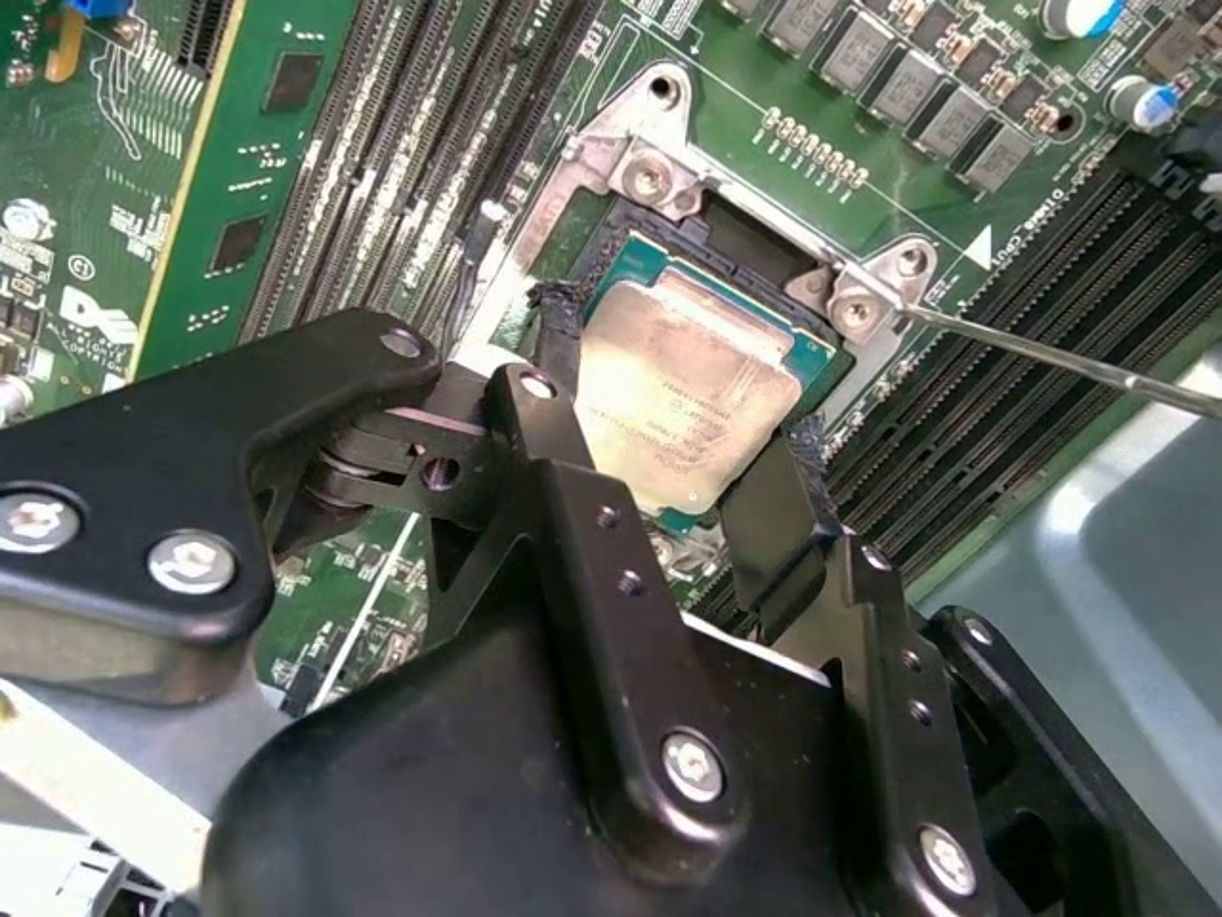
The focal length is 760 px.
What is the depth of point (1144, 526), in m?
0.150
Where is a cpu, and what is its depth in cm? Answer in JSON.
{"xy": [688, 402], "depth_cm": 14.5}
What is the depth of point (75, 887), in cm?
21.1
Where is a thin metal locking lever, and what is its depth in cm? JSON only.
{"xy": [1068, 360], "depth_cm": 10.5}
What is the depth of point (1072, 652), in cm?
14.9
